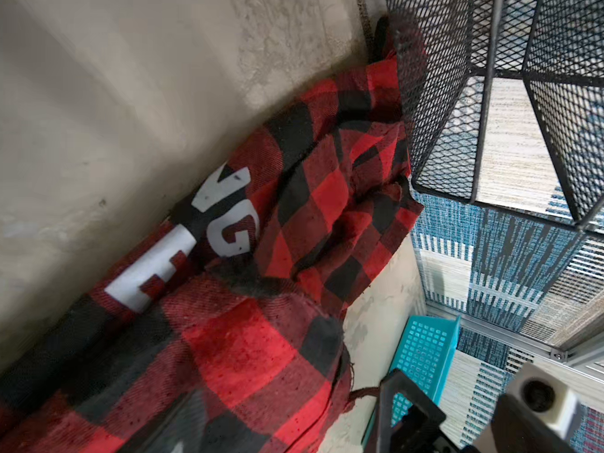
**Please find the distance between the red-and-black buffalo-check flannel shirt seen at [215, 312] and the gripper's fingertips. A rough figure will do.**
7 centimetres.

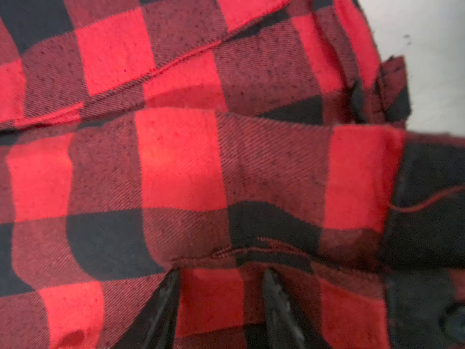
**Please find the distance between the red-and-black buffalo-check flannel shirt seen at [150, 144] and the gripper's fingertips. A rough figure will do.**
7 centimetres.

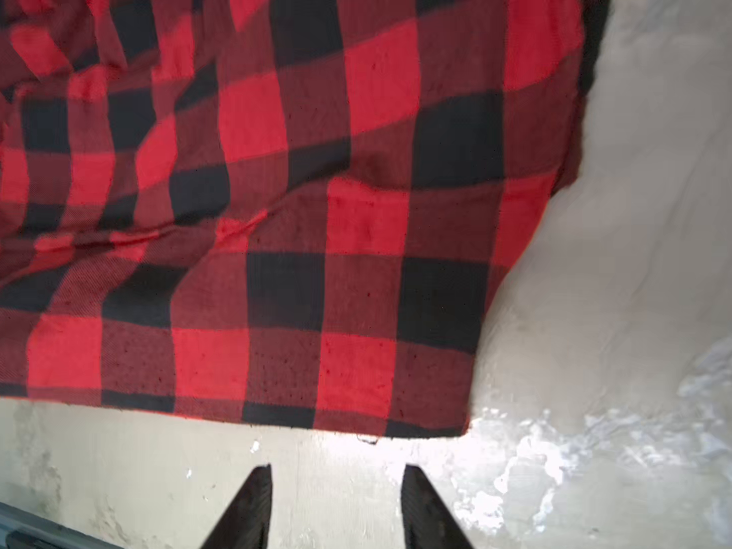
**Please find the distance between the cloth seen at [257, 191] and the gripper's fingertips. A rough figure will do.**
16 centimetres.

